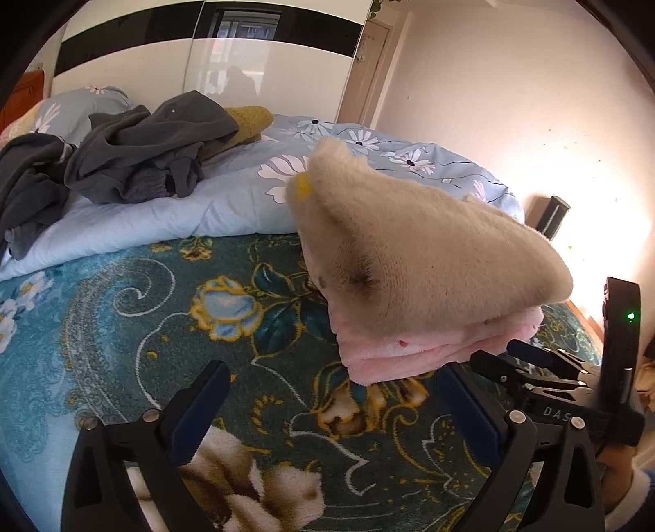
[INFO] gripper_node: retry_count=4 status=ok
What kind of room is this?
A bedroom
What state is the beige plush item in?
Folded
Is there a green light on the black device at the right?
Yes, a small green light is lit on it.
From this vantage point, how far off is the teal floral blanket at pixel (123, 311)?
19.3 cm.
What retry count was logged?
The logged retry count was 4.
